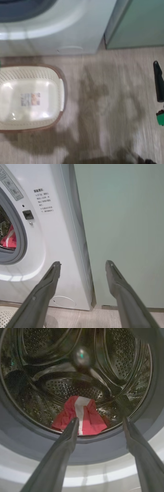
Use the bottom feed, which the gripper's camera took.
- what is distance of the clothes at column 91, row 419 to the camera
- Roughly 327mm.
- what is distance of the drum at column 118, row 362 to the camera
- Roughly 477mm.
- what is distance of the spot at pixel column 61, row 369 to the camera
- Roughly 500mm.
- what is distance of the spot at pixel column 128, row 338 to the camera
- Roughly 424mm.
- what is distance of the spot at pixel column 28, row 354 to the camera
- Roughly 471mm.
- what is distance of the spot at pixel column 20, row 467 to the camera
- Roughly 287mm.
